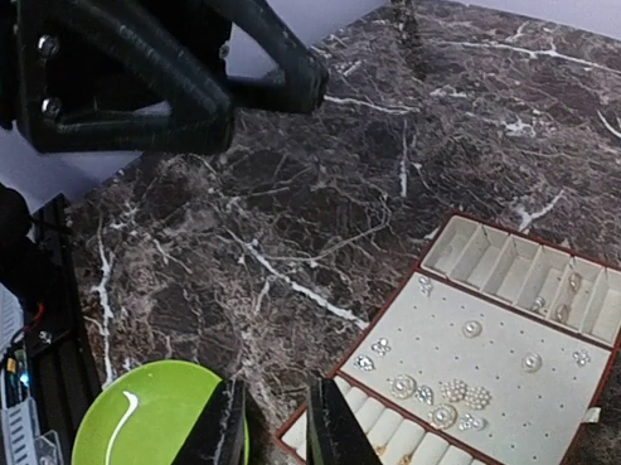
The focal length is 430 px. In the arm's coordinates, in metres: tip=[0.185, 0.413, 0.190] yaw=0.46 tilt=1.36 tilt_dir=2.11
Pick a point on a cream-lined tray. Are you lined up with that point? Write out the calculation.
Cream-lined tray: at (475, 376)
Going straight down, the gripper lands: below the picture
Gap right in the picture ≈ 0.067 m
Gap up in the picture ≈ 0.056 m
Picture right, in the arm's axes = (cos(yaw), sin(yaw)) = (cos(0.46), sin(0.46)) = (0.896, 0.444)
Picture up, in the arm's axes = (-sin(yaw), cos(yaw)) = (-0.444, 0.896)
Move = gap right × picture right + gap up × picture up = 0.067 × (0.896, 0.444) + 0.056 × (-0.444, 0.896) = (0.035, 0.080) m
New position = tip + move = (0.185, 0.413) + (0.035, 0.080) = (0.220, 0.493) m
Length of the move = √(0.035² + 0.080²) = 0.087 m
Lined up (within 0.02 m)? 0.087 ≥ 0.02, so no
